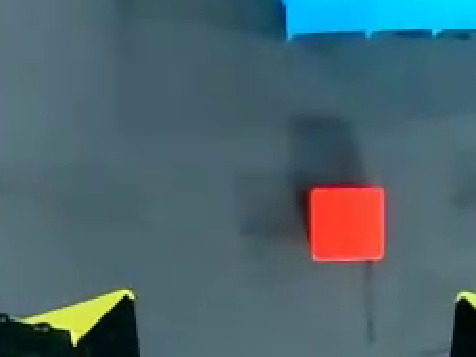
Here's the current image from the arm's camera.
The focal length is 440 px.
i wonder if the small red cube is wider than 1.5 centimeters Yes
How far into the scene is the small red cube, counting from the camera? 17.4 centimeters
